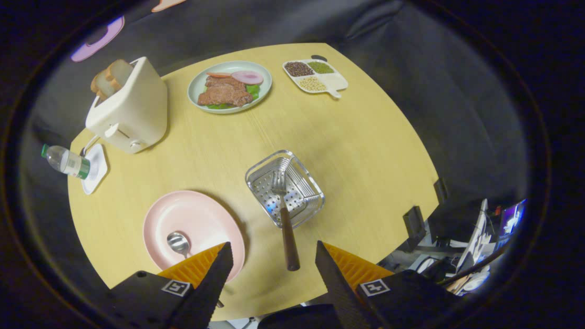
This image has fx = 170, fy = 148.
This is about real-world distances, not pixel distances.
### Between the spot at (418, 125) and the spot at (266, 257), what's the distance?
Approx. 85.8 centimetres.

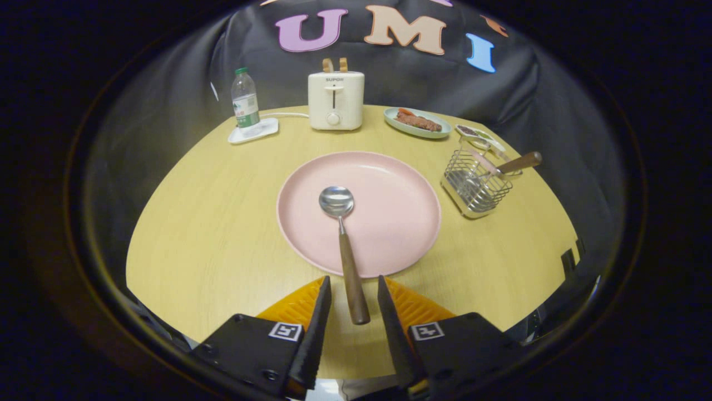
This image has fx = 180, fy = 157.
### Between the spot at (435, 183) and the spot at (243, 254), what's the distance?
Approx. 31.6 centimetres.

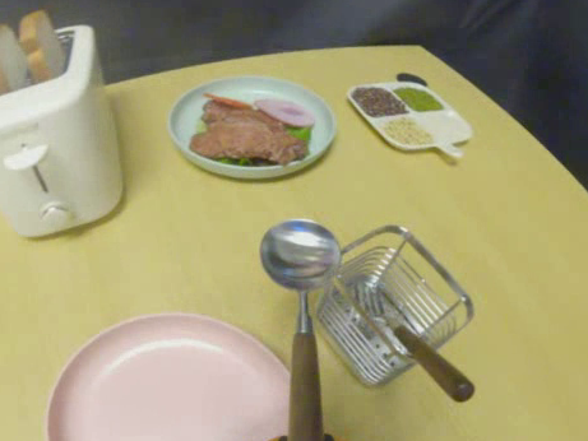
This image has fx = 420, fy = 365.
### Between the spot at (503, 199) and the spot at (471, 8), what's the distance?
Approx. 60.5 centimetres.

